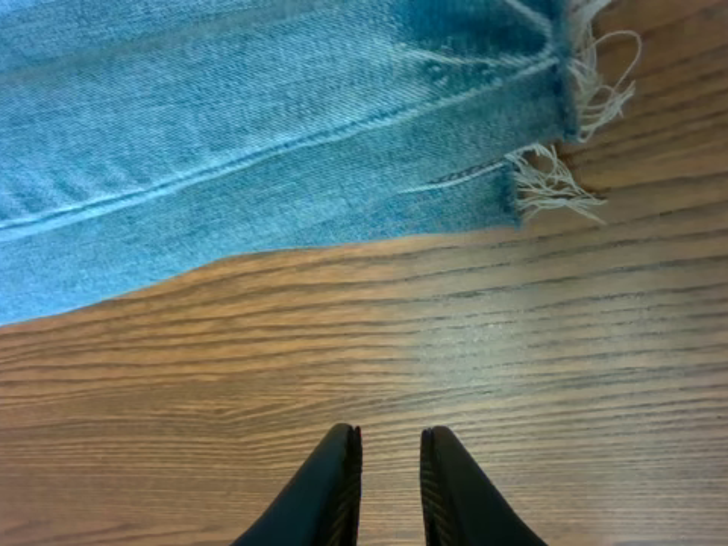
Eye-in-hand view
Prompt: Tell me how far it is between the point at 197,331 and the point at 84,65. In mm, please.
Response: About 110mm.

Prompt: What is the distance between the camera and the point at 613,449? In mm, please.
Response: 182mm from the camera.

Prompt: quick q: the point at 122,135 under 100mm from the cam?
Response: no

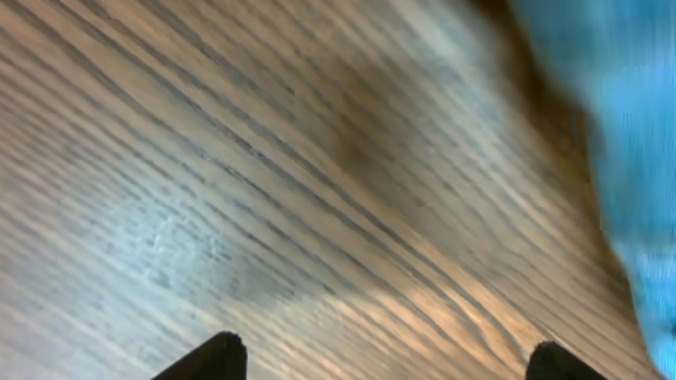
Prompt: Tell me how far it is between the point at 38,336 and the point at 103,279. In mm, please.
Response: About 32mm.

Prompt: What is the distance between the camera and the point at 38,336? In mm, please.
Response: 159mm from the camera.

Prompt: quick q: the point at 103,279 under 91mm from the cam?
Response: no

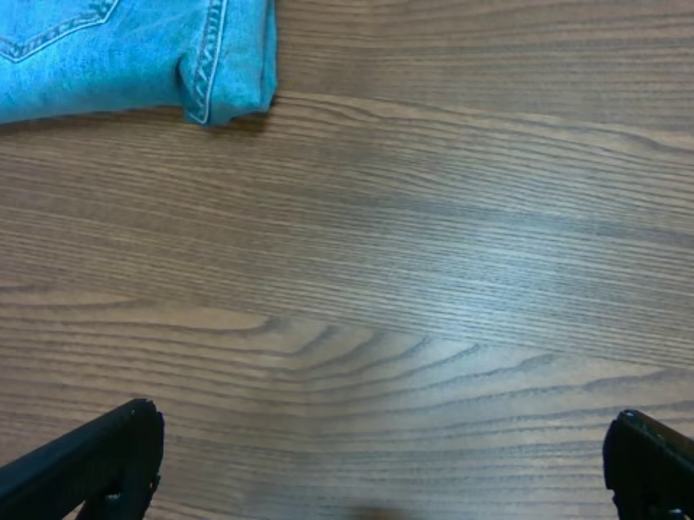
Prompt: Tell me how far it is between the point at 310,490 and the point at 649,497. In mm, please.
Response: About 241mm.

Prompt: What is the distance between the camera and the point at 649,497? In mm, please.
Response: 77mm from the camera.

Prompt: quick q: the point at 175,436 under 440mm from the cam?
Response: yes

